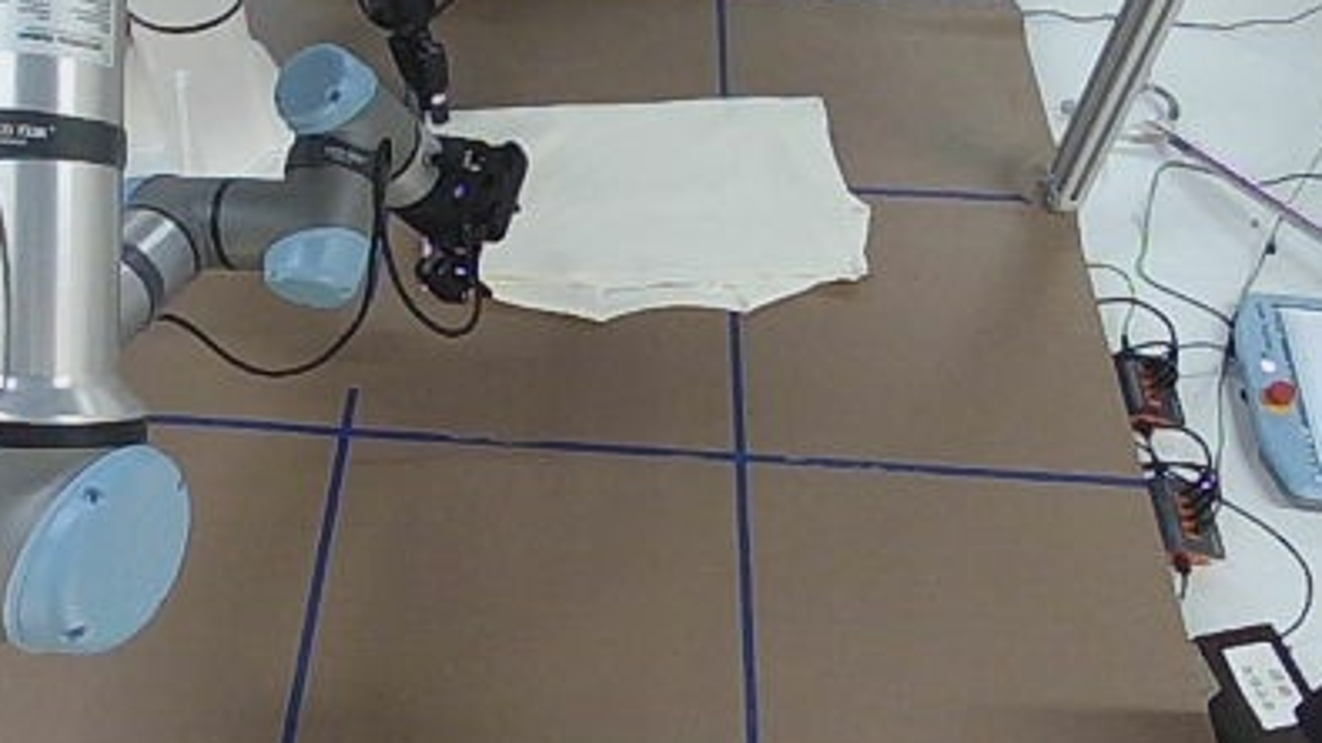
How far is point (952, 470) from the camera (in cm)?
122.6
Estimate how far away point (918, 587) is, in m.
1.149
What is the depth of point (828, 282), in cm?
136.0
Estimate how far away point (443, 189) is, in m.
1.073
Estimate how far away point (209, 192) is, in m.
0.985
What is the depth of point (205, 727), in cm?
106.5
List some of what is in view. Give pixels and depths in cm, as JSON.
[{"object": "reacher grabber stick", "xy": [1146, 128], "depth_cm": 166.1}, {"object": "orange black connector strip", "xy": [1186, 497], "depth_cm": 127.6}]
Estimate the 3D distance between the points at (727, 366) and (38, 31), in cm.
83.3
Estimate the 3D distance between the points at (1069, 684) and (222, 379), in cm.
86.1
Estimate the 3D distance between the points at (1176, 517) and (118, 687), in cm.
105.8
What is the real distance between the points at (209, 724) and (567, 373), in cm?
50.8
